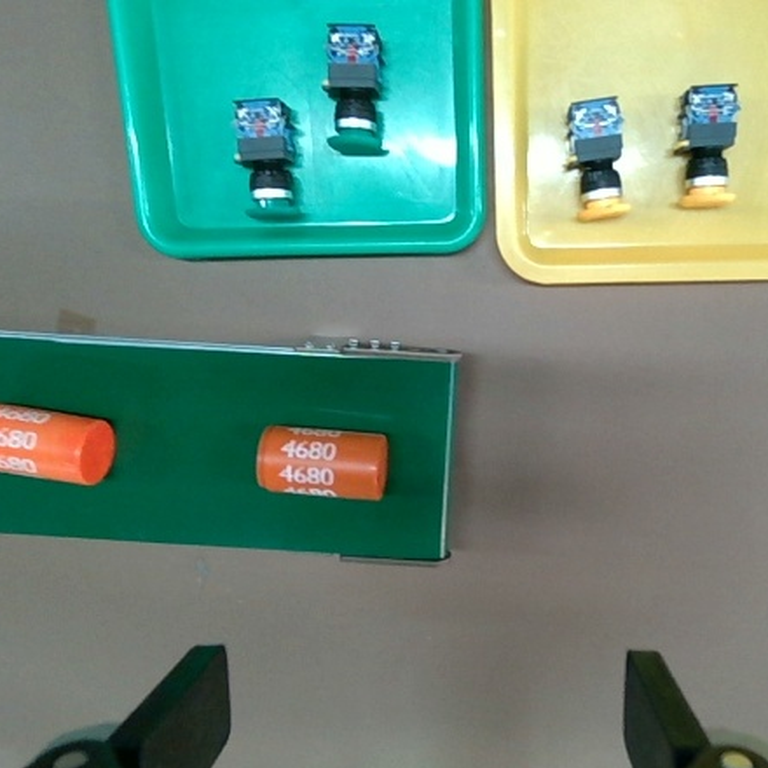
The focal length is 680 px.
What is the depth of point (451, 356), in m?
0.470
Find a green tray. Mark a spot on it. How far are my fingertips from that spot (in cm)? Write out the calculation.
Where the fingertips would meet: pixel (433, 667), depth: about 16.4 cm
Green tray: pixel (191, 56), depth: about 47.9 cm
Ahead = object depth - fingertip depth = 47.9 - 16.4 = 31.5 cm
Right of the fingertips: about -19.4 cm
Down from the fingertips: about -32.1 cm
Straight-line distance = sqrt(ahead^2 + right^2 + down^2) = sqrt(31.5^2 + (-19.4)^2 + (-32.1)^2) = 49.0 cm
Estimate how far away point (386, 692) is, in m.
0.613
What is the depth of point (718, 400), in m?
0.540
